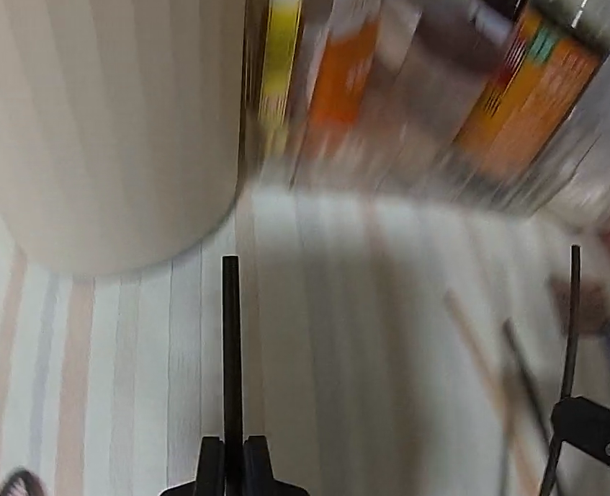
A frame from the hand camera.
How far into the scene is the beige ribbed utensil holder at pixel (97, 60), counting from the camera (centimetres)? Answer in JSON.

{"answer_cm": 12.8}

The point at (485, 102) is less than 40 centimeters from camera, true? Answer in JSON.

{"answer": true}

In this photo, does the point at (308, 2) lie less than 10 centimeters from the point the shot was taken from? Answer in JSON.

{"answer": false}

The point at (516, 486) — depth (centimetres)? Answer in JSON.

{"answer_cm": 22.3}

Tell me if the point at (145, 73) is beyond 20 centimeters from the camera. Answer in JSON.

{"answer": false}

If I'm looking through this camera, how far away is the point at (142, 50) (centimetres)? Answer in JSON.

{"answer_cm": 13.7}

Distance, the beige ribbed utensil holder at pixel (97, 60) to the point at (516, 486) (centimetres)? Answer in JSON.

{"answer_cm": 30.1}

